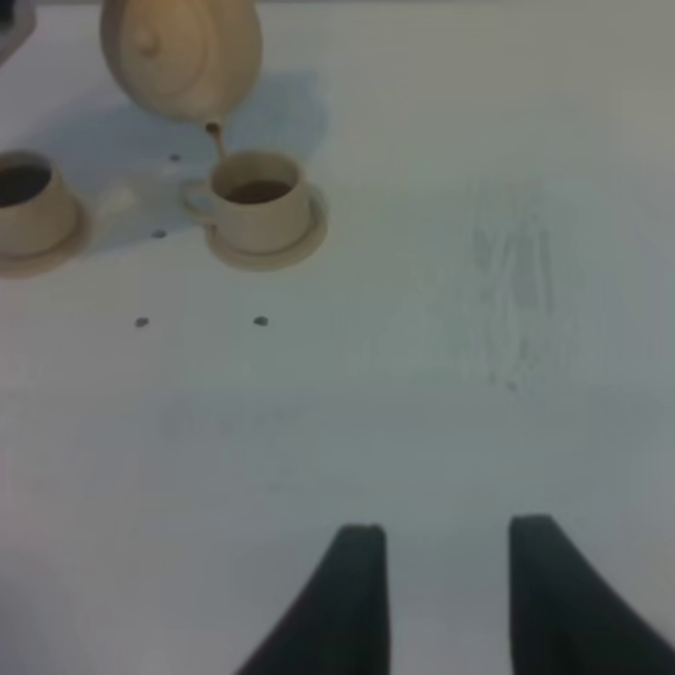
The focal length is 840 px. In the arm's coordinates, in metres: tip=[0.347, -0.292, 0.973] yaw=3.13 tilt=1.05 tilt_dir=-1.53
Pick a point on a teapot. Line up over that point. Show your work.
Teapot: at (186, 58)
Spot straight below the gripper: below the image
Offset right in the image ≈ -0.125 m
Offset up in the image ≈ 0.327 m
Image right, in the arm's axes = (cos(yaw), sin(yaw)) = (cos(3.13), sin(3.13)) = (-1.000, 0.012)
Image up, in the arm's axes = (-sin(yaw), cos(yaw)) = (-0.012, -1.000)
Move = offset right × image right + offset up × image up = -0.125 × (-1.000, 0.012) + 0.327 × (-0.012, -1.000) = (0.121, -0.329) m
Goal = tip + move = (0.347, -0.292) + (0.121, -0.329) = (0.468, -0.621) m
Distance to move = √(0.121² + (-0.329)²) = 0.351 m
Lined up before the move (within 0.02 m)? 0.351 ≥ 0.02, so no
